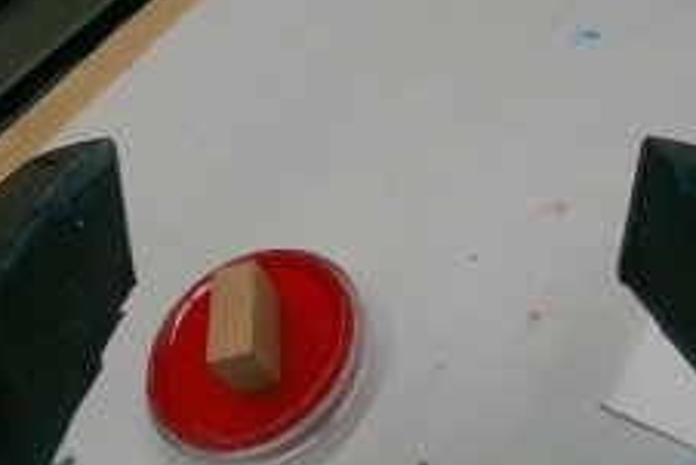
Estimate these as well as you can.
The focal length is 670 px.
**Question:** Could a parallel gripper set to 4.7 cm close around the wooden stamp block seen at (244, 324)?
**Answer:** Yes

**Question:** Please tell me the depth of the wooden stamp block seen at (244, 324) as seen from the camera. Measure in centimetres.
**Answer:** 20.0 cm

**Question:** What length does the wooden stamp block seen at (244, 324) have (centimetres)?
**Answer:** 4.0 cm

